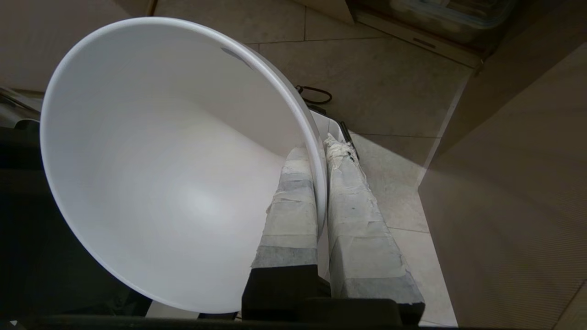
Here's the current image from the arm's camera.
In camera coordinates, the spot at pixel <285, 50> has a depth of 1168mm.
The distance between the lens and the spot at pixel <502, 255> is 295mm.
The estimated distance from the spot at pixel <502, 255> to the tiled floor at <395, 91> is 847mm.
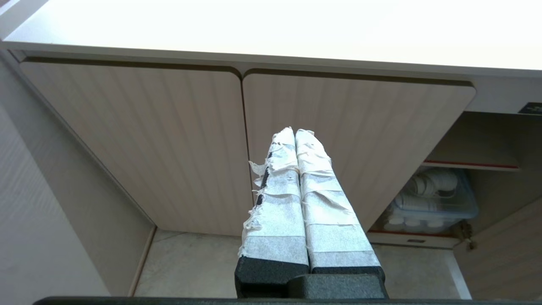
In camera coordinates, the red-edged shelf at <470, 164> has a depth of 853mm.
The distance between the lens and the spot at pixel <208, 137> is 653mm.
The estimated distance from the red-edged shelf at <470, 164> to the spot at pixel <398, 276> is 588mm.
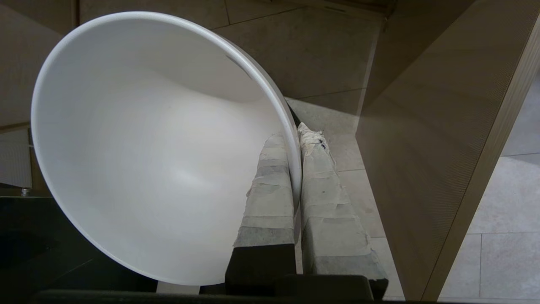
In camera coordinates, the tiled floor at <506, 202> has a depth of 1089mm.
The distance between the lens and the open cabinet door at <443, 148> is 314mm.
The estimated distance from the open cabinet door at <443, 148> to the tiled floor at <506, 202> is 1102mm.
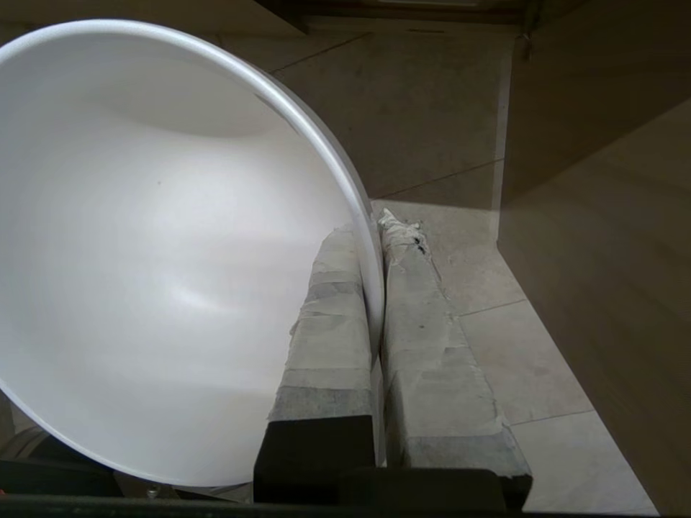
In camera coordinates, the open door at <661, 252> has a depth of 381mm.
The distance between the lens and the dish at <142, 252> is 161mm.
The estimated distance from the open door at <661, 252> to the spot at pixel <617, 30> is 242mm.
